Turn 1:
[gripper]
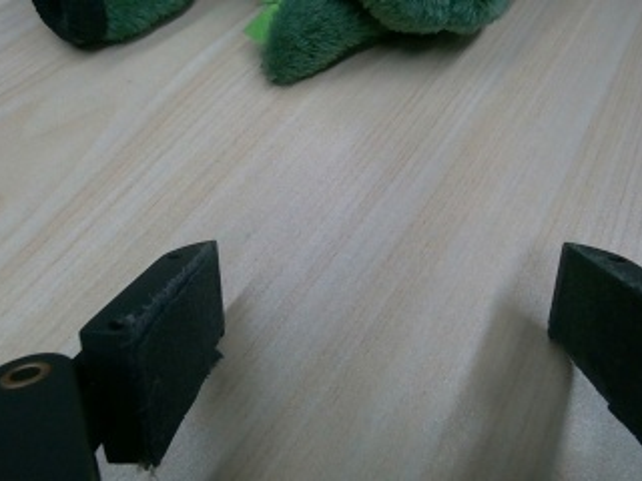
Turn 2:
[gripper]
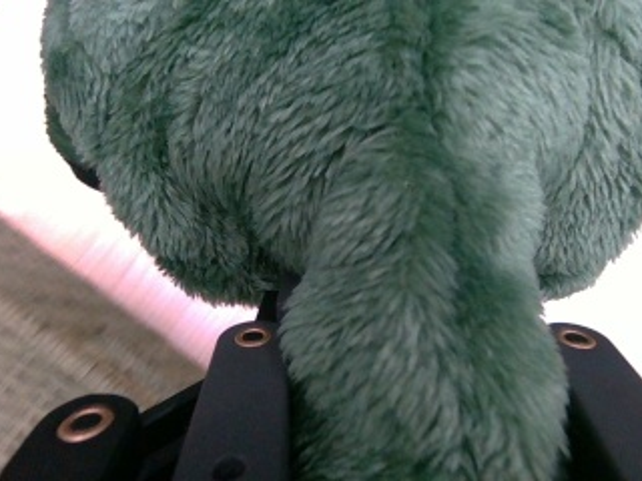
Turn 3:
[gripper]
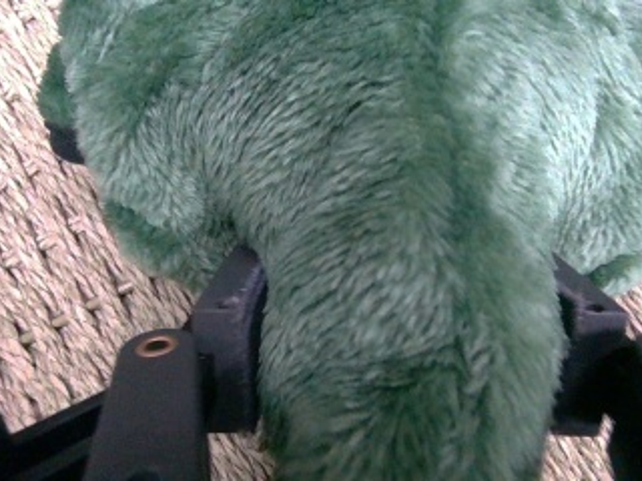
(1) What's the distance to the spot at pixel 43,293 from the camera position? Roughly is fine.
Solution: Roughly 6in from the viewpoint.
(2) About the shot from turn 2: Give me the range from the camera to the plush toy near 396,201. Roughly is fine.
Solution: About 3in.
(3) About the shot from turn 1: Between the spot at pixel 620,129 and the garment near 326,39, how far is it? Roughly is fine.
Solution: Best guess: 4in.
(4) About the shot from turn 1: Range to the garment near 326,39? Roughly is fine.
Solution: The camera is 5in from the garment near 326,39.
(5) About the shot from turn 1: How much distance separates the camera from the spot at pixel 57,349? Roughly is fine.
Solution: The camera is 4in from the spot at pixel 57,349.
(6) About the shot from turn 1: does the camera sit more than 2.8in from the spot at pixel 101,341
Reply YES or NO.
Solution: NO
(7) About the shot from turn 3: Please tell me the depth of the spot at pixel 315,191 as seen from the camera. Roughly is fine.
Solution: The spot at pixel 315,191 sits about 3in away.
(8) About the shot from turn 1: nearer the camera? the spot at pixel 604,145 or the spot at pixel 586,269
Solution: The spot at pixel 586,269 is the nearer one.
